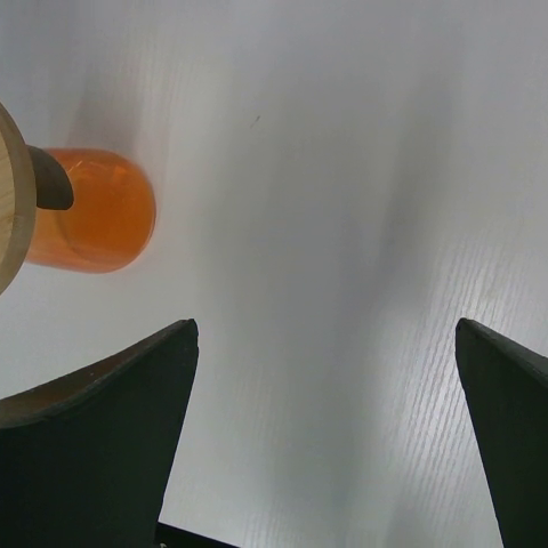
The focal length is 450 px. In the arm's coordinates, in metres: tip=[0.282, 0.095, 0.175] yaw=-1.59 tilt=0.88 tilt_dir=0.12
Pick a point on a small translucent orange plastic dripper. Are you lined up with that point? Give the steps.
Small translucent orange plastic dripper: pixel (96, 236)
Going straight down, the gripper lands at: (366, 296)
Gap right in the image ≈ -0.166 m
Gap up in the image ≈ 0.041 m
Image right, in the arm's axes = (cos(yaw), sin(yaw)) = (cos(-1.59), sin(-1.59)) = (-0.019, -1.000)
Image up, in the arm's axes = (-sin(yaw), cos(yaw)) = (1.000, -0.019)
Move = gap right · image right + gap up · image up = -0.166 · (-0.019, -1.000) + 0.041 · (1.000, -0.019) = (0.044, 0.165) m
New position = tip + move = (0.282, 0.095) + (0.044, 0.165) = (0.326, 0.260) m
Length of the move = √(0.044² + 0.165²) = 0.171 m
Lined up (within 0.02 m)? 0.171 ≥ 0.02, so no
